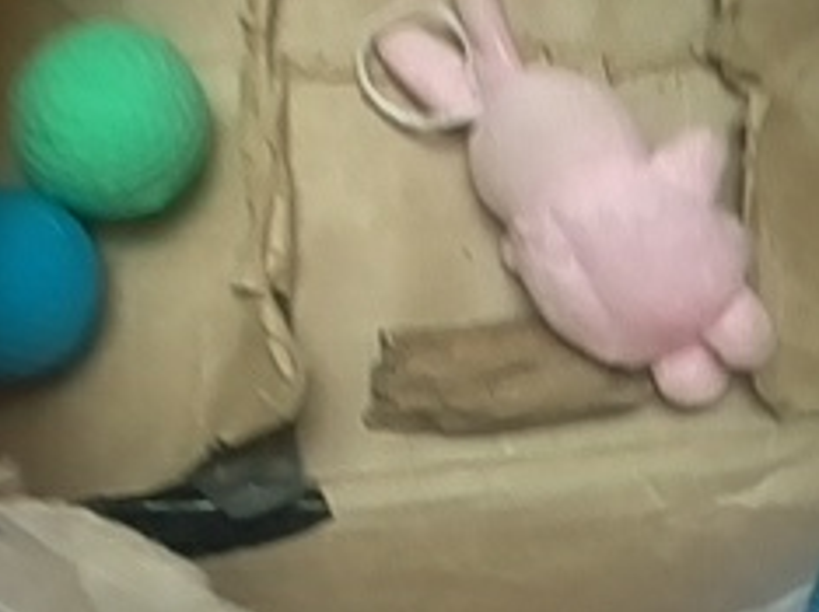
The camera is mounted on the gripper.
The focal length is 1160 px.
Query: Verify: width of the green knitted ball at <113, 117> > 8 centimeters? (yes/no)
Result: No
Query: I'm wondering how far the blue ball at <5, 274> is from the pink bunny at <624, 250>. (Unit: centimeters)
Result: roughly 12.2 centimeters
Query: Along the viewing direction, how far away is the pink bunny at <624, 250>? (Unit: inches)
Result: The depth is 9.0 inches.
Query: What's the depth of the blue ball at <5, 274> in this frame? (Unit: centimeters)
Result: Roughly 22.7 centimeters from the viewpoint.
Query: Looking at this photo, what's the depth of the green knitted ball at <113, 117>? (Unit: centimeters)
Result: 22.5 centimeters from the camera.
